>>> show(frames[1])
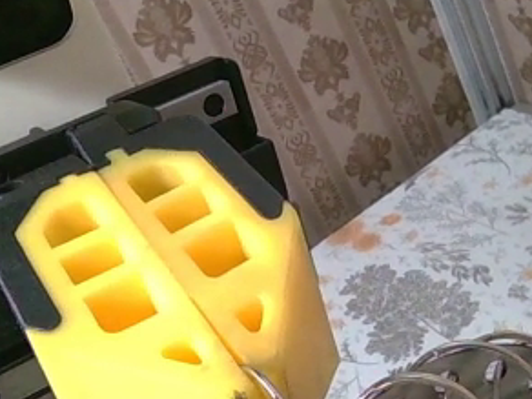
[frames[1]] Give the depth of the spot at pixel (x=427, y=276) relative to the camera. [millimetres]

693

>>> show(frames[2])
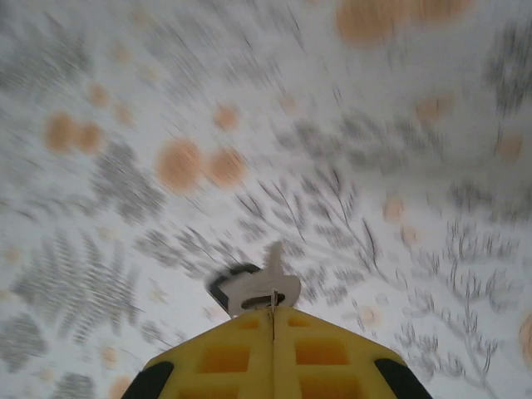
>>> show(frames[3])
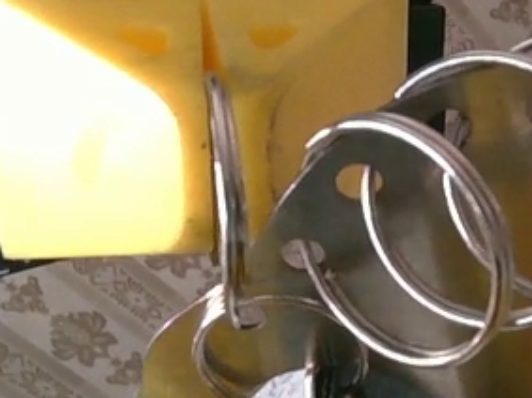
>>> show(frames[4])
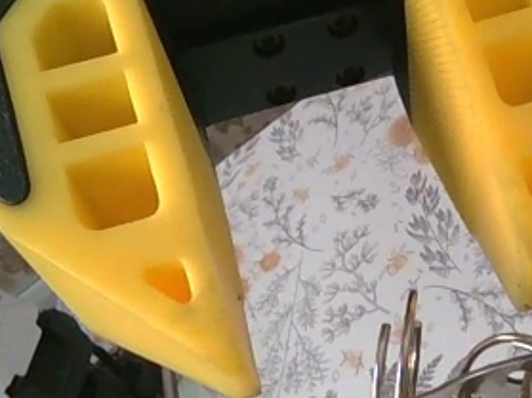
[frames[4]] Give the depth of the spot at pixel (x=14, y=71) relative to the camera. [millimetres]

106

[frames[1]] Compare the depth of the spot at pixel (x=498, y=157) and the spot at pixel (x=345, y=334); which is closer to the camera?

spot at pixel (x=345, y=334)

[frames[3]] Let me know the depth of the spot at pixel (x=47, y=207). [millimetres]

82

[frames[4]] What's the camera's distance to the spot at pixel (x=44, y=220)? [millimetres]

99

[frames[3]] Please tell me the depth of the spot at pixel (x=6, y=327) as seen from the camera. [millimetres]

798

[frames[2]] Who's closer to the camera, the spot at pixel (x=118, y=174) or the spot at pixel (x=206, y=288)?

spot at pixel (x=206, y=288)

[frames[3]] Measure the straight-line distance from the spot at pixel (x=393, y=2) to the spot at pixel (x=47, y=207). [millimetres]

45

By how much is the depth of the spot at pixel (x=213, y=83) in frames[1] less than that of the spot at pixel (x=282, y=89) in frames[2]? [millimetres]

45

